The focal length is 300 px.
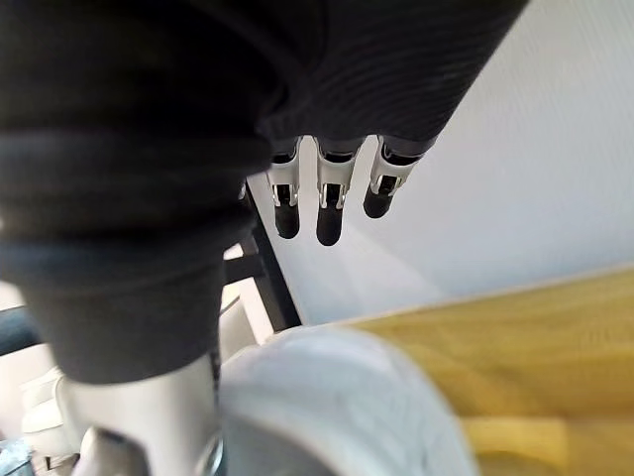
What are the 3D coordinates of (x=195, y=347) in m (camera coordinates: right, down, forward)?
(-0.024, 0.020, 0.061)

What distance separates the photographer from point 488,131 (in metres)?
0.171

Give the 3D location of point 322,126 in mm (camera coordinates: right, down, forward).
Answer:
(3, -30, 71)

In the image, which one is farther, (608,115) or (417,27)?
(608,115)

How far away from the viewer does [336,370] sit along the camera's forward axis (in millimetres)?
139

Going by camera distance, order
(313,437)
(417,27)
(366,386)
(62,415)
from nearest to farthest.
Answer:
(417,27) → (313,437) → (366,386) → (62,415)

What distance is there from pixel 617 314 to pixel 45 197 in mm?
207

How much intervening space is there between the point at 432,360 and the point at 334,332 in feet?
0.232

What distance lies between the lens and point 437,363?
0.183 m

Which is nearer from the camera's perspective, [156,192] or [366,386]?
[156,192]

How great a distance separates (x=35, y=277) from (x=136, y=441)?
0.041 m

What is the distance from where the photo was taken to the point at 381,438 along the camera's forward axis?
0.405 ft

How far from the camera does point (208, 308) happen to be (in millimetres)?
61

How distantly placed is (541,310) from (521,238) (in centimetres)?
4.5

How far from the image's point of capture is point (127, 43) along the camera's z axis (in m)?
0.034

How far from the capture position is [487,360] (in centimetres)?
16.8

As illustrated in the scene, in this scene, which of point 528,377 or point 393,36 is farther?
point 528,377

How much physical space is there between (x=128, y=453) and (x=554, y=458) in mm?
173

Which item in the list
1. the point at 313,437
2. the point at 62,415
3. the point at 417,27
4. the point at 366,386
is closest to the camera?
the point at 417,27

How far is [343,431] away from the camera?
11.7 cm

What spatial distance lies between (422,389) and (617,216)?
0.133 meters

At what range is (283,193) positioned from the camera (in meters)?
0.139

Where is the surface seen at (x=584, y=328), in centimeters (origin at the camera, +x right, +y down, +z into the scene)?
(13.4, 3.8, 14.4)
